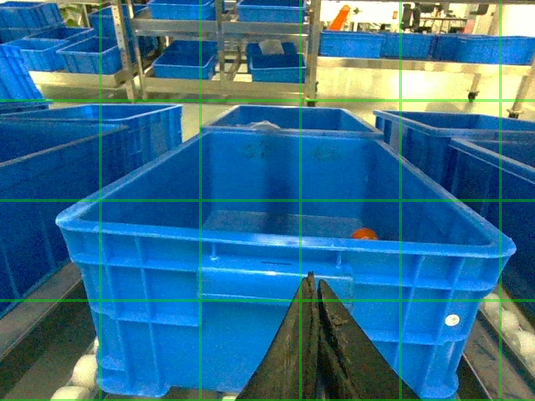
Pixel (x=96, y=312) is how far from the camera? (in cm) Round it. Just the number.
26
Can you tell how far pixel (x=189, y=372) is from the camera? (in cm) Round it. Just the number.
28
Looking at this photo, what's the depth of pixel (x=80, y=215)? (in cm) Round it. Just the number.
25
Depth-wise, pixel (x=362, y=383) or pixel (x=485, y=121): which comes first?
pixel (x=362, y=383)
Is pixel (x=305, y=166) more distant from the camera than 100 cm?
No
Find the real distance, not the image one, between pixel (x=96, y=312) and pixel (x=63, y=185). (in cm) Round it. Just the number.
28
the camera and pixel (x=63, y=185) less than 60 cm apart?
Yes
